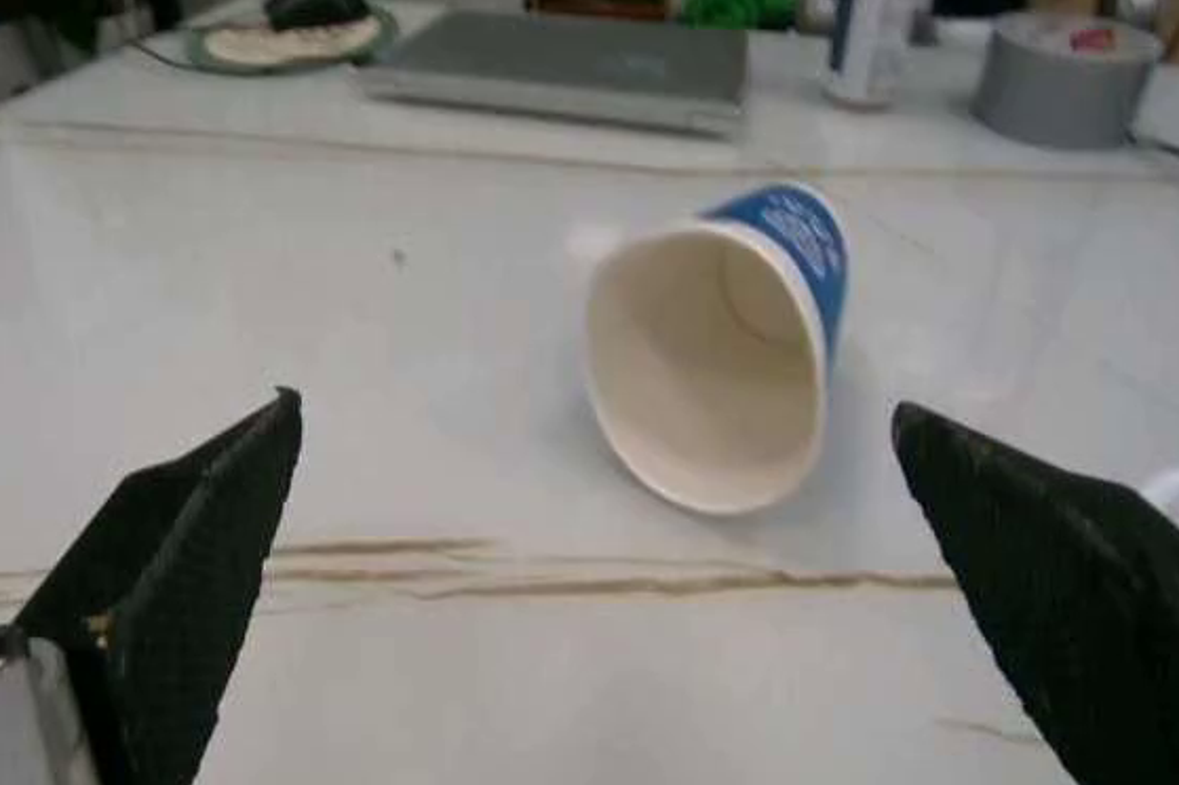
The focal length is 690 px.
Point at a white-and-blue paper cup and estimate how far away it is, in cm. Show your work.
Position in the image: (713, 317)
Endpoints: (587, 321), (831, 361)
Span in the image = sqrt((831 - 587)^2 + (361 - 321)^2) = 247 px
True span ≈ 8.7 cm
Depth = focal length * true span / span in the image = 690 * 8.7 / 247 = 24.3 cm
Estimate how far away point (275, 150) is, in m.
0.505
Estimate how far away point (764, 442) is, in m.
0.254
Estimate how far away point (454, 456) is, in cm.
28.8
